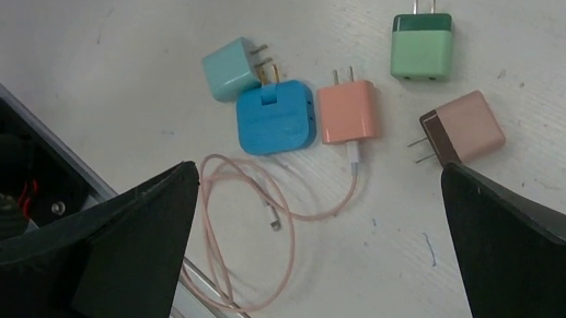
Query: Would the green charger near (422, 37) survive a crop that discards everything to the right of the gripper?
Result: No.
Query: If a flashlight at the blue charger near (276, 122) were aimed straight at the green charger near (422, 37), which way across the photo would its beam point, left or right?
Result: Right.
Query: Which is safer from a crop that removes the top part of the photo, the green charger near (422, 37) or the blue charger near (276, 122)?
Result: The blue charger.
